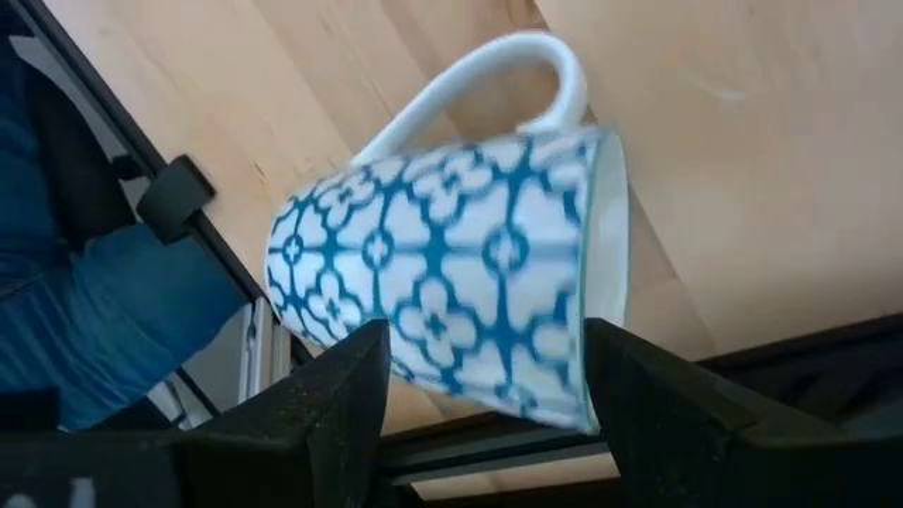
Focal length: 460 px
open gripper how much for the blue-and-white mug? 9.9 centimeters.
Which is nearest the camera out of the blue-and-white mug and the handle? The blue-and-white mug.
